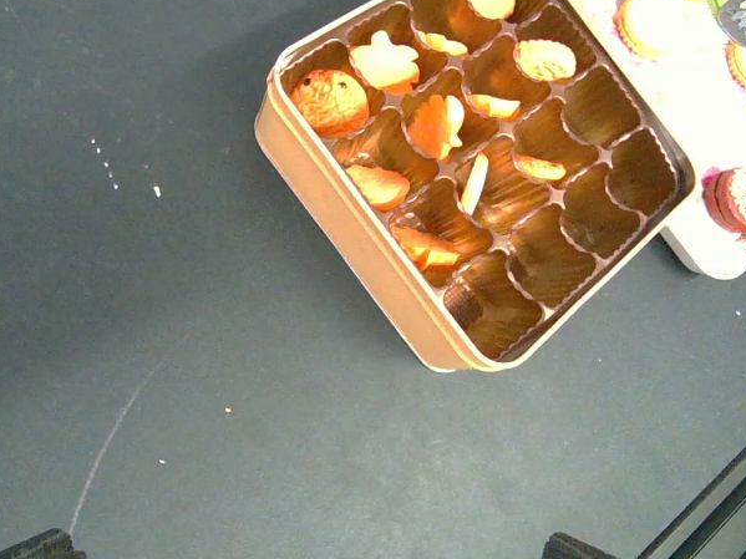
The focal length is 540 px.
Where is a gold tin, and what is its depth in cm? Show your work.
Position in the image: (547, 238)
Edges: (361, 6), (585, 301)
Size in the image = sqrt((585 - 361)^2 + (301 - 6)^2) = 370 px
Real size: about 18.0 cm
Distance = focal length * real size / size in the image = 540 * 18.0 / 370 = 26.3 cm
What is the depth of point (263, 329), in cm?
27.7
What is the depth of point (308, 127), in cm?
24.3
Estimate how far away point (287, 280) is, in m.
0.285
